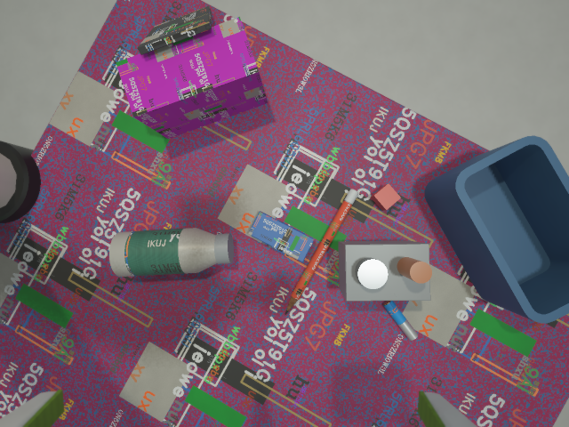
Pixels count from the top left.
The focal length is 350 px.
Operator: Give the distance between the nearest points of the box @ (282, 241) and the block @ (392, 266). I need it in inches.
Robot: 1
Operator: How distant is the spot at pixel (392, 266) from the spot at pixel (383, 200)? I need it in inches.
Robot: 3
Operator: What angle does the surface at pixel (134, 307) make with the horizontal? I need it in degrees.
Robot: 0
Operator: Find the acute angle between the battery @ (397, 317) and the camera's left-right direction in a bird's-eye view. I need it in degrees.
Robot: 53
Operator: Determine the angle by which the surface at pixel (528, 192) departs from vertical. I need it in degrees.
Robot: 0
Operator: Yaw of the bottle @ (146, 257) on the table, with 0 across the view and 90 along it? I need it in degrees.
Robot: 3
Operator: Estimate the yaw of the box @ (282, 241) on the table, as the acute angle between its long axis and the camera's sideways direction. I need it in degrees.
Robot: 27
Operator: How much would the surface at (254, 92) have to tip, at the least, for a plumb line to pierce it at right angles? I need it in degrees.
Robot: 90
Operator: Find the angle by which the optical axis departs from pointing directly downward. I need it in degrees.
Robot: 3
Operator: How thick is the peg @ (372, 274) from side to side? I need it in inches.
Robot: 1
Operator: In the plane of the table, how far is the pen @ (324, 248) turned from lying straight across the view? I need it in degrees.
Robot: 61
